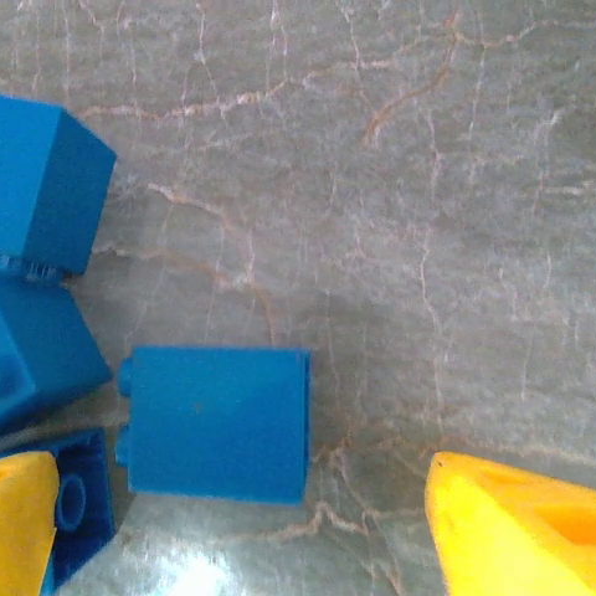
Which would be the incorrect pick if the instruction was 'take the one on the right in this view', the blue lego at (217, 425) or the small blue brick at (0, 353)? The small blue brick.
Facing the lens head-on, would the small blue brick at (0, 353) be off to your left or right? Right.
